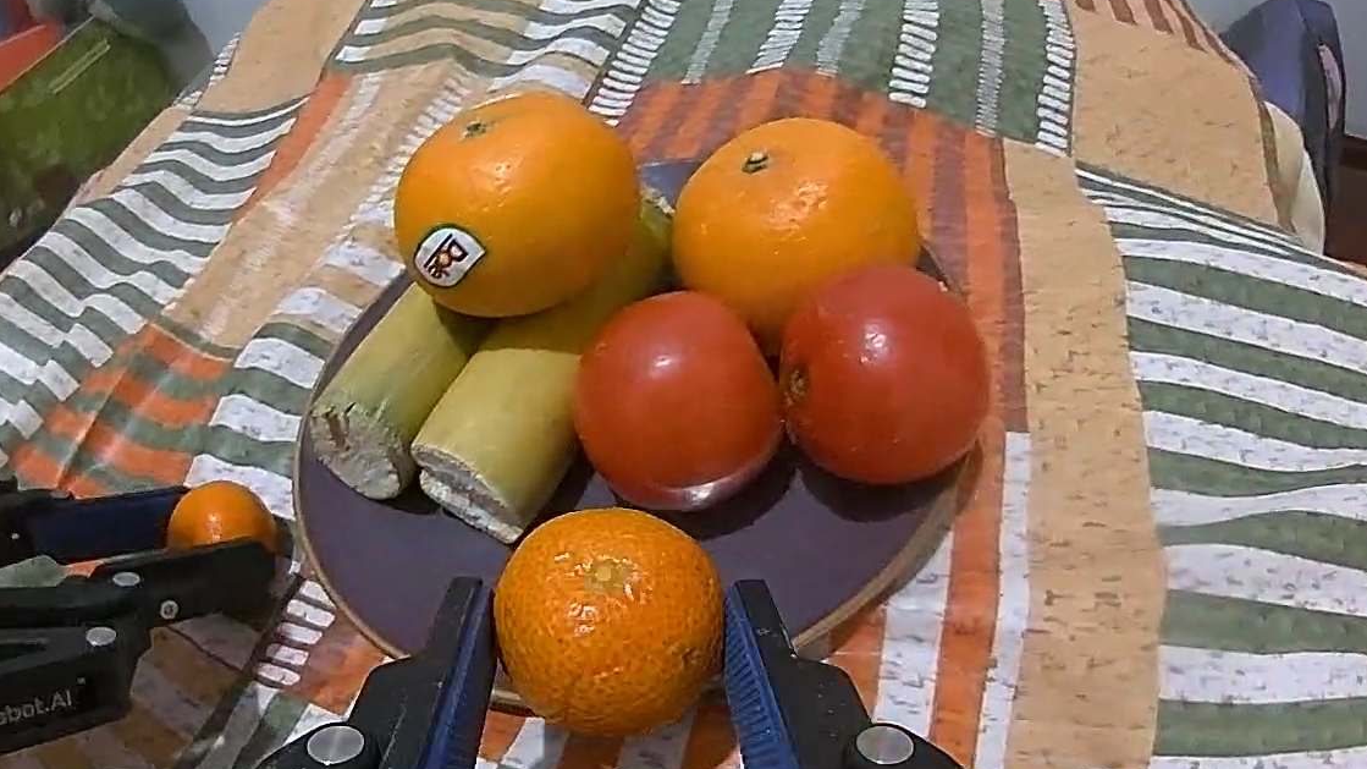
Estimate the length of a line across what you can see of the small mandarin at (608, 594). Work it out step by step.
Real span ≈ 3.6 cm
Opposite edges: (608, 507), (608, 737)
Apparent span = 737 - 507 = 230 px
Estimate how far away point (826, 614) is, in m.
0.14
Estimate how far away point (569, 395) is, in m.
0.19
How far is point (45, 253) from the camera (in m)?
0.33
